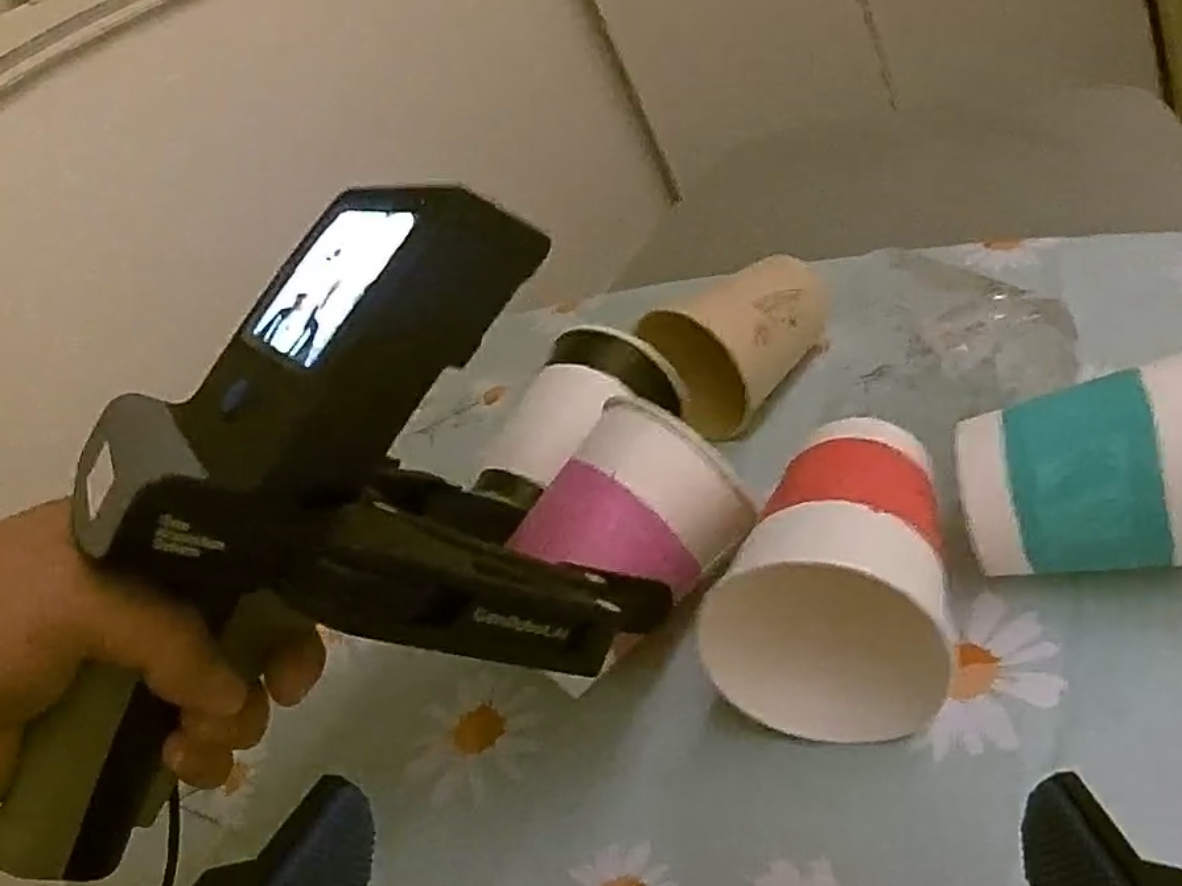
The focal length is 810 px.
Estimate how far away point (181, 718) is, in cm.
17.9
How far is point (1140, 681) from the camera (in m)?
0.219
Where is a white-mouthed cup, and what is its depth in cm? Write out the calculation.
Location: (822, 630)
Endpoints: (704, 599), (943, 570)
Size in the image = sqrt((943 - 704)**2 + (599 - 570)**2) = 241 px
Real size ~ 6.7 cm
Distance = focal length * real size / size in the image = 810 * 6.7 / 241 = 22.5 cm
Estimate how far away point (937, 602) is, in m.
0.211
